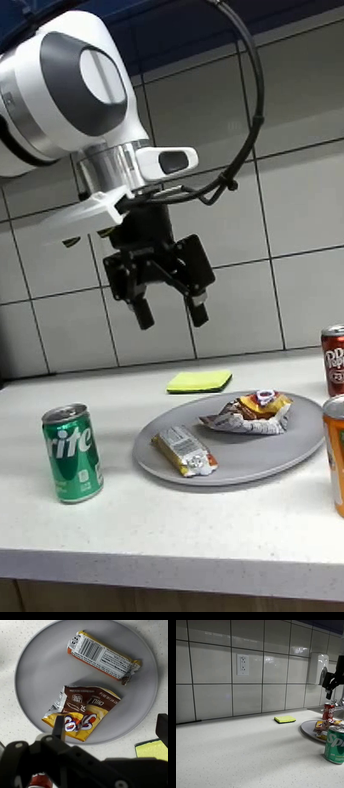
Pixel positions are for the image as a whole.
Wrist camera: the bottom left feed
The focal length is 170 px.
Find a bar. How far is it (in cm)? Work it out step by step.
Position in the image: (102, 657)
Opposite edges: (72, 638), (133, 674)
Size in pixels = √((133 - 72)² + (674 - 638)²) = 71 px
Real size ≈ 12.5 cm
Distance = focal length · real size / size in pixels = 170 · 12.5 / 71 = 29.9 cm
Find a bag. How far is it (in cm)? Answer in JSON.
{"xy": [81, 710], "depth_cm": 30.7}
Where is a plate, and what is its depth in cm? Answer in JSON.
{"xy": [37, 673], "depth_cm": 31.7}
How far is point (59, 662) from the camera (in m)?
0.306
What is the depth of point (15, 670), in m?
0.299
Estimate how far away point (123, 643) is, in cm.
28.5
